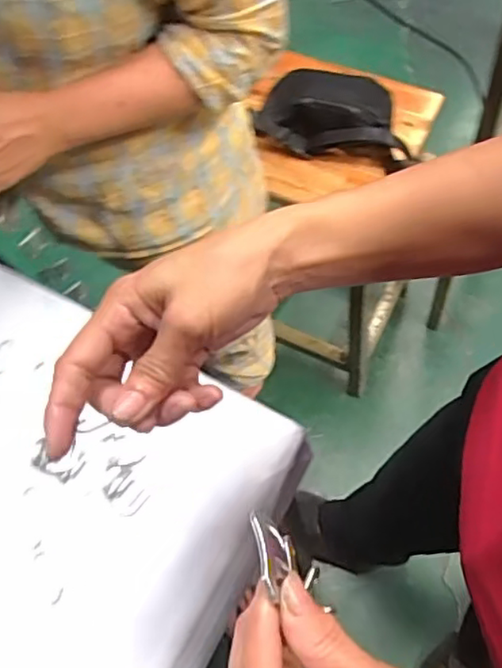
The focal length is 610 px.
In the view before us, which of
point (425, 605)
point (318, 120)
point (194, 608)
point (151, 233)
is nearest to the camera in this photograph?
point (194, 608)

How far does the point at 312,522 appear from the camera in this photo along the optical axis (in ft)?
3.912

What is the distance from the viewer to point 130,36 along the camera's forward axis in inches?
21.18

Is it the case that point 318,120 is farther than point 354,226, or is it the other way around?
point 318,120

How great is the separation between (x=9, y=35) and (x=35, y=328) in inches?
10.12

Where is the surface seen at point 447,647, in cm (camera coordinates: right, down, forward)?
(35.1, 53.5, 111.3)

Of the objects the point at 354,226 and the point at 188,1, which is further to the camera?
the point at 188,1

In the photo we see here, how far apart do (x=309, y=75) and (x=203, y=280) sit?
28.22 inches

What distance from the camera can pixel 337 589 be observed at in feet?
3.933

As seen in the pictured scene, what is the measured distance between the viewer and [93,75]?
0.562 meters

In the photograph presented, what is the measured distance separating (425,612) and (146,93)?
3.434 ft

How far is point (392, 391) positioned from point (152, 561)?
0.977 meters

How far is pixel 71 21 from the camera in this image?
1.644 feet

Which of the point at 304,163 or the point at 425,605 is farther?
the point at 425,605

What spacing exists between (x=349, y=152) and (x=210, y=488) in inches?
22.52

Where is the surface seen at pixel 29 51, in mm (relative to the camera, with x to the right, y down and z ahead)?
(-191, -251, 533)

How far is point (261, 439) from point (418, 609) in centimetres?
83.6

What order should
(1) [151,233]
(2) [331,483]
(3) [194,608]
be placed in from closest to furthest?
(3) [194,608]
(1) [151,233]
(2) [331,483]

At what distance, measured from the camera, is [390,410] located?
4.561ft

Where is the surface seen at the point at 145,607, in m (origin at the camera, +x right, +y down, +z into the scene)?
(-0.071, 0.192, 0.489)

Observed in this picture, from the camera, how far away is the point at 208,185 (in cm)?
70.4

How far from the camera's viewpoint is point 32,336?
59.1 cm

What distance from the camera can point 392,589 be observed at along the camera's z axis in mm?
1198
